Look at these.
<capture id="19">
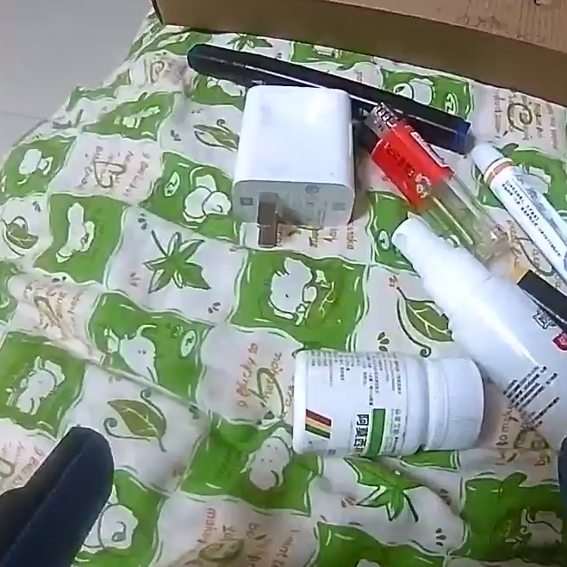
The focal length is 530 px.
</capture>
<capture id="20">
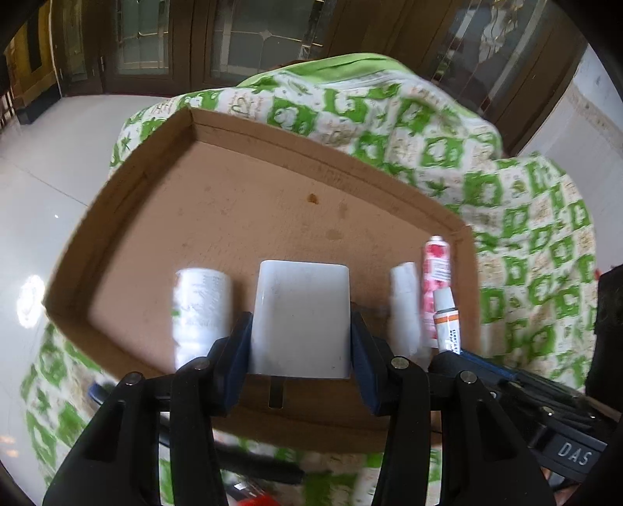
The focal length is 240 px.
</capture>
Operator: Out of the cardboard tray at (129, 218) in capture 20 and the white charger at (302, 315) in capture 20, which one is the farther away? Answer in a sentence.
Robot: Of the cardboard tray at (129, 218) in capture 20 and the white charger at (302, 315) in capture 20, the camera is farther from the cardboard tray.
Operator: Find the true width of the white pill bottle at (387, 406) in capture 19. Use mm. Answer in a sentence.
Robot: A gripper closing on the white pill bottle at (387, 406) in capture 19 needs an opening of about 32 mm.
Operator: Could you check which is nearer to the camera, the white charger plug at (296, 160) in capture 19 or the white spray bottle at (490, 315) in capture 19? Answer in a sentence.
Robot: Weighing the white charger plug at (296, 160) in capture 19 against the white spray bottle at (490, 315) in capture 19 for camera distance, the nearer is the white spray bottle.
